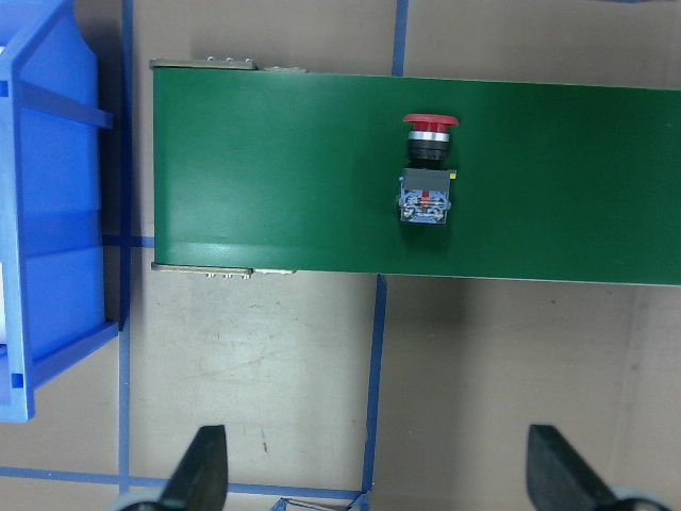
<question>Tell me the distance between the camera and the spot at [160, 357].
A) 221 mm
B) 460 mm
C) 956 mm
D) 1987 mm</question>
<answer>B</answer>
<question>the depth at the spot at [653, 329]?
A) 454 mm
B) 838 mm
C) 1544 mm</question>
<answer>A</answer>
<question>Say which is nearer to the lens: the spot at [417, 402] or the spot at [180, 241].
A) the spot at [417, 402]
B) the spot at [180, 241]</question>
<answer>B</answer>
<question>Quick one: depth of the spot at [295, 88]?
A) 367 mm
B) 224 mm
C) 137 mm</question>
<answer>A</answer>
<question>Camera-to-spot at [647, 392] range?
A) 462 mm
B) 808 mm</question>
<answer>A</answer>
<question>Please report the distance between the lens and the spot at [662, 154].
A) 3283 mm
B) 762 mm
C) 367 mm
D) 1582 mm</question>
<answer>C</answer>
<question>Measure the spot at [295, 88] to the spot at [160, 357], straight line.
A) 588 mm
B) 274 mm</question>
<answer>B</answer>
